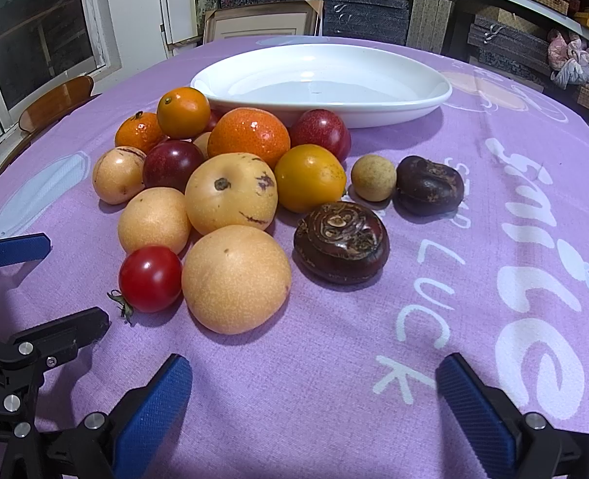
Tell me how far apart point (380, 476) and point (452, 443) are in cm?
3.1

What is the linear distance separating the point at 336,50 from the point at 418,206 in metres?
0.311

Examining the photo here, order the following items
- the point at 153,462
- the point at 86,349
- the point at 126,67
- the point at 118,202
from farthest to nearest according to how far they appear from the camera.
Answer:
the point at 126,67, the point at 118,202, the point at 86,349, the point at 153,462

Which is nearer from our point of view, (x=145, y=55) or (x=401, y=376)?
(x=401, y=376)

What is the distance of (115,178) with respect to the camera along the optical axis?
0.563 feet

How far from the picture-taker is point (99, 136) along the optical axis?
29.5cm

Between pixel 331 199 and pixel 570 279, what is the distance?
6.35 inches

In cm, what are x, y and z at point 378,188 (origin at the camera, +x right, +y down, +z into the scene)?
(4.6, -2.9, 16.1)

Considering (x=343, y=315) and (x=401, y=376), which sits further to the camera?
(x=343, y=315)

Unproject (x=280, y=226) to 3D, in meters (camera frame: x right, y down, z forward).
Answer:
(-0.008, -0.007, 0.163)

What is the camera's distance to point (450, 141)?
229 millimetres

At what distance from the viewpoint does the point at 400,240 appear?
153 mm

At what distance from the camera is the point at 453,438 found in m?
0.084

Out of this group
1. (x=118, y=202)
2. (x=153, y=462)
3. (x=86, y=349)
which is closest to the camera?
(x=153, y=462)

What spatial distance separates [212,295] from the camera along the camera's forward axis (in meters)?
0.107

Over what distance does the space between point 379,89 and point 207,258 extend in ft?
0.917

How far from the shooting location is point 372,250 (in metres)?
0.125

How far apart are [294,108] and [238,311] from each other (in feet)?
0.459

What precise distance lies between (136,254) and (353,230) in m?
0.096

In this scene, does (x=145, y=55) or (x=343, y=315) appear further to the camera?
(x=145, y=55)

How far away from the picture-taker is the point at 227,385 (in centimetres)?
10.7

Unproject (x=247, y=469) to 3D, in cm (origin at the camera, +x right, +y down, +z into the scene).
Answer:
(-1.9, 8.1, 8.3)

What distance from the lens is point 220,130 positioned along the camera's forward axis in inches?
6.36
